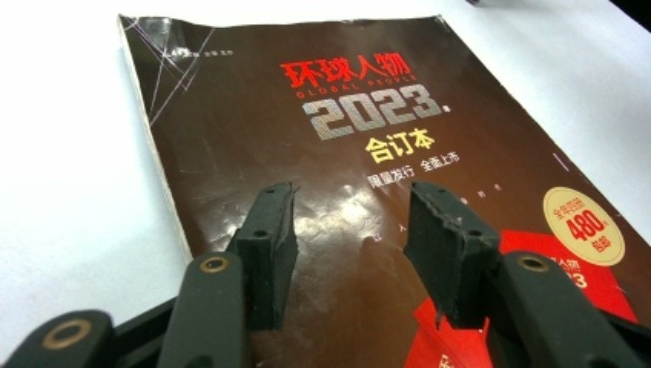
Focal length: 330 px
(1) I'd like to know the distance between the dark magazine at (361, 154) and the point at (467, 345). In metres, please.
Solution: 0.088 m.
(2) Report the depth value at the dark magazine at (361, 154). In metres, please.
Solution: 0.154 m.
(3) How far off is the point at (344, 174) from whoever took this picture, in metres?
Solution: 0.145 m.
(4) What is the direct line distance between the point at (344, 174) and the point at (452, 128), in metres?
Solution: 0.076 m.
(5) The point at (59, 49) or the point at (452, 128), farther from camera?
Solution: The point at (452, 128).
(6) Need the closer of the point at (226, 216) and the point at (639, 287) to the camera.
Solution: The point at (226, 216).
